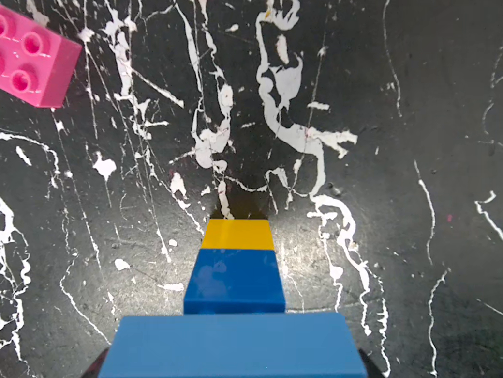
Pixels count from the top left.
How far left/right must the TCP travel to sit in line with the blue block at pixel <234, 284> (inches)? For the blue block at pixel <234, 284>: 0.1 inches left.
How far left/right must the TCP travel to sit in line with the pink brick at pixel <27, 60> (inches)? For the pink brick at pixel <27, 60>: 3.8 inches left.
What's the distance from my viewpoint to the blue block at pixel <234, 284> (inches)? Roughly 4.4 inches.
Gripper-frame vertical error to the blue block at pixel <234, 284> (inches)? 0.3 inches up in the tool frame.
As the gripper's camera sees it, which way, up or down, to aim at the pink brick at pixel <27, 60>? Go up.
